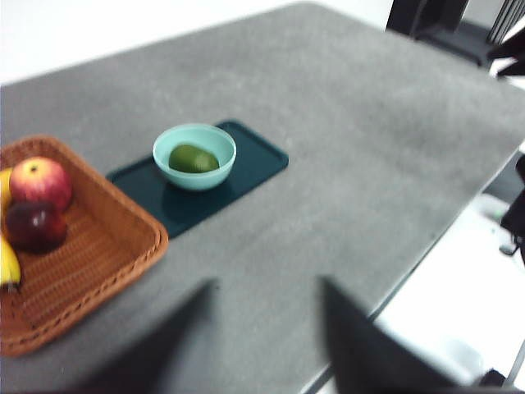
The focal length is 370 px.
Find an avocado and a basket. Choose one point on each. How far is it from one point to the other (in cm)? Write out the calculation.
Avocado: pixel (194, 158), depth ≈ 55.2 cm
Basket: pixel (91, 255), depth ≈ 47.0 cm
Gap in the image plane ≈ 17.2 cm
Depth gap = 55.2 - 47.0 = 8.2 cm
Straight-line distance = √(gap in the image plane² + depth gap²) = √(17.2² + 8.2²) = 19.1 cm
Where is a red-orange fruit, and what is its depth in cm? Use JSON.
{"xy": [39, 181], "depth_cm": 46.3}
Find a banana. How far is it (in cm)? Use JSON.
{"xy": [8, 263], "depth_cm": 41.3}
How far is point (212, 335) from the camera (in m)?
0.103
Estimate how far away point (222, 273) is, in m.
0.478
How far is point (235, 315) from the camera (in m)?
0.440
